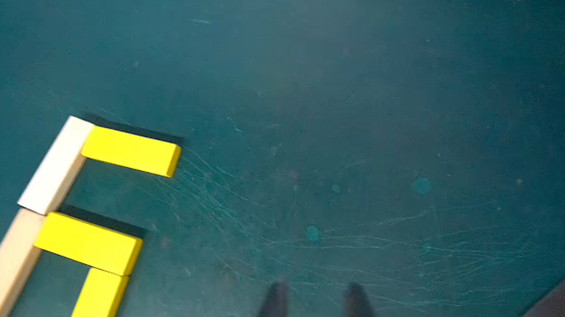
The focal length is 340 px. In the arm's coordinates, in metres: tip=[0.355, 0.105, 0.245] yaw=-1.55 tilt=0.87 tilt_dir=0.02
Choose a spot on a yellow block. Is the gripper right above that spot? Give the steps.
Yellow block: pixel (102, 292)
Spot straight below the gripper: (308, 289)
Offset right in the image ≈ -0.184 m
Offset up in the image ≈ -0.003 m
Image right, in the arm's axes = (cos(yaw), sin(yaw)) = (cos(-1.55), sin(-1.55)) = (0.021, -1.000)
Image up, in the arm's axes = (-sin(yaw), cos(yaw)) = (1.000, 0.021)
Move = offset right * image right + offset up * image up = -0.184 * (0.021, -1.000) + (-0.003) * (1.000, 0.021) = (-0.007, 0.184) m
Goal = tip + move = (0.355, 0.105) + (-0.007, 0.184) = (0.348, 0.289) m
Distance to move = sqrt((-0.007)^2 + 0.184^2) = 0.184 m
Lined up (within 0.02 m)? 0.184 >= 0.02, so no
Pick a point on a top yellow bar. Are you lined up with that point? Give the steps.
Top yellow bar: pixel (112, 147)
Spot straight below the gripper: (308, 289)
Offset right in the image ≈ -0.200 m
Offset up in the image ≈ 0.121 m
Image right, in the arm's axes = (cos(yaw), sin(yaw)) = (cos(-1.55), sin(-1.55)) = (0.021, -1.000)
Image up, in the arm's axes = (-sin(yaw), cos(yaw)) = (1.000, 0.021)
Move = offset right * image right + offset up * image up = -0.200 * (0.021, -1.000) + 0.121 * (1.000, 0.021) = (0.117, 0.203) m
Goal = tip + move = (0.355, 0.105) + (0.117, 0.203) = (0.472, 0.308) m
Distance to move = sqrt(0.117^2 + 0.203^2) = 0.234 m
Lined up (within 0.02 m)? 0.234 >= 0.02, so no
